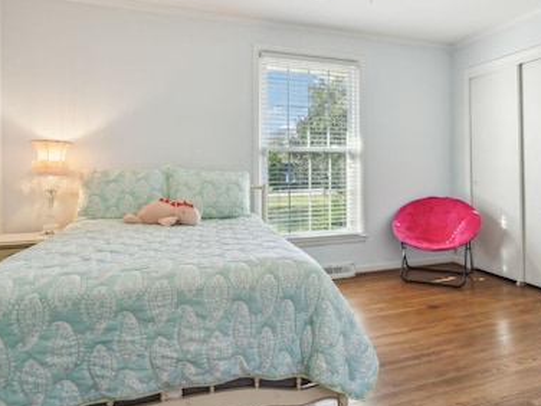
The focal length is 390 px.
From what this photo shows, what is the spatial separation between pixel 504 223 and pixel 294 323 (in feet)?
9.98

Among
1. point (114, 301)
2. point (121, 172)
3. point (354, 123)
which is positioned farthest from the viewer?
point (354, 123)

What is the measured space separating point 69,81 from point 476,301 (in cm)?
379

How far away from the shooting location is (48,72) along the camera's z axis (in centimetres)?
338

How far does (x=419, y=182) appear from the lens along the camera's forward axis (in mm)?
4182

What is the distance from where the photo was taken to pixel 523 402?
69.4 inches

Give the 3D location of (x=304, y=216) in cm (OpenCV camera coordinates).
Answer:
(37, 12, 398)

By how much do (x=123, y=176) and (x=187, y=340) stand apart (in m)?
2.04

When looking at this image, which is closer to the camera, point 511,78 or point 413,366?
point 413,366

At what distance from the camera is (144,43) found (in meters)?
3.50

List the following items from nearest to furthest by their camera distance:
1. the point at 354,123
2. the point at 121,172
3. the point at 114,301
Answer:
the point at 114,301
the point at 121,172
the point at 354,123

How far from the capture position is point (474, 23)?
136 inches

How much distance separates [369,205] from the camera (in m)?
4.07

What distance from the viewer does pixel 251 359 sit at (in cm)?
154

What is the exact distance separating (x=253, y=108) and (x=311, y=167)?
82cm

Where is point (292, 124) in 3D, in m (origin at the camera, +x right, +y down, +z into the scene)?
(0.25, -0.79, 3.84)

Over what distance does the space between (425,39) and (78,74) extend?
3.38m

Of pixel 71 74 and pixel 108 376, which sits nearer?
pixel 108 376

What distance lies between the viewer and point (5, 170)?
337cm

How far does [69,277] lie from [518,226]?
3.62 metres

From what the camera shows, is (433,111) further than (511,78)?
Yes

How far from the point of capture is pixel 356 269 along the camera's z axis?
4057 mm

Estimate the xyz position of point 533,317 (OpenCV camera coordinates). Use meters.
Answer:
(1.94, 0.84, 2.70)
